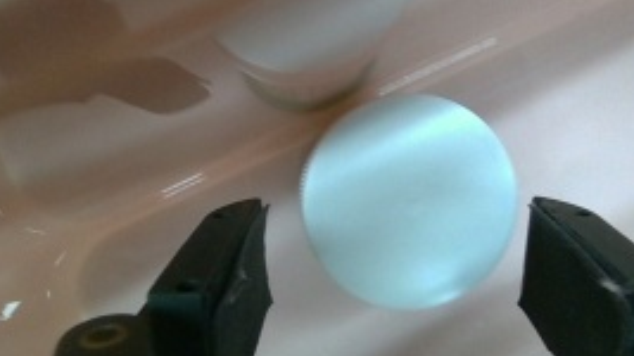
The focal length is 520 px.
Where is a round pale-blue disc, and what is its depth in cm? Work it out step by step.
Location: (407, 179)
Opposite edges: (302, 201), (516, 201)
Apparent span = 516 - 302 = 214 px
Actual span ≈ 4.0 cm
Distance from the camera = focal length · actual span / apparent span = 520 · 4.0 / 214 = 9.7 cm
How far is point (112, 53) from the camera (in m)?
0.136
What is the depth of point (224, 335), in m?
0.077
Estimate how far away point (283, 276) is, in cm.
14.8
